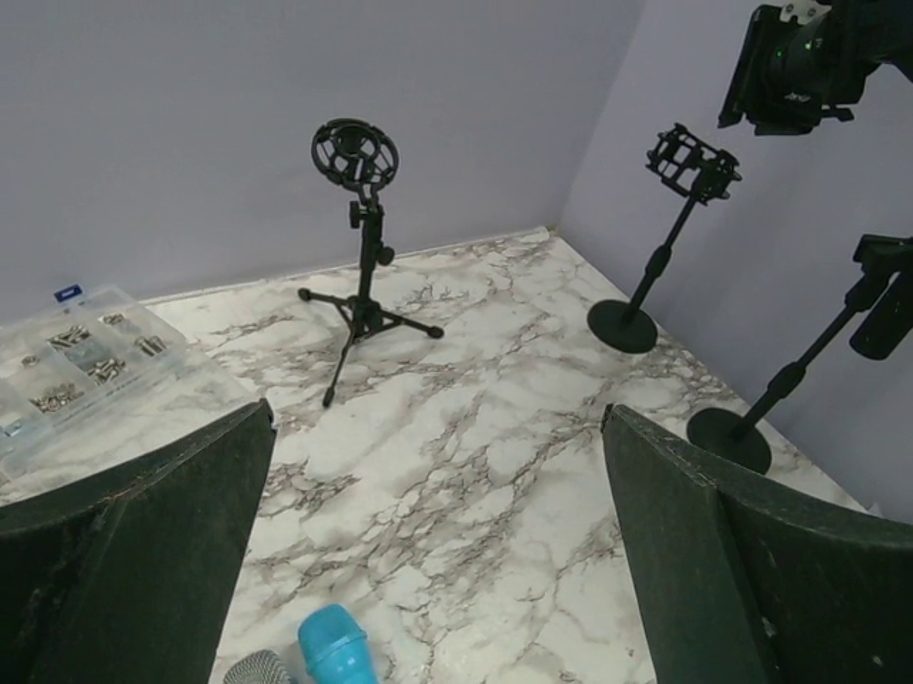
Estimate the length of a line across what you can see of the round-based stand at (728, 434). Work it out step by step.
Actual span ≈ 10.7 cm
Opposite edges: (692, 418), (771, 455)
Span in pixels = √((771 − 692)² + (455 − 418)²) = 87 px
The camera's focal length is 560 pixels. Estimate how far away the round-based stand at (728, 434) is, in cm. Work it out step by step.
Depth = focal length × actual span ÷ span in pixels = 560 × 10.7 ÷ 87 = 68.9 cm
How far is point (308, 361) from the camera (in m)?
0.669
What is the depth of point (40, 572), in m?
0.069
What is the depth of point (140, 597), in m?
0.090
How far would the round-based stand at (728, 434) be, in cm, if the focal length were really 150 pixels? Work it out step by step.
Depth = focal length × actual span ÷ span in pixels = 150 × 10.7 ÷ 87 = 18.4 cm
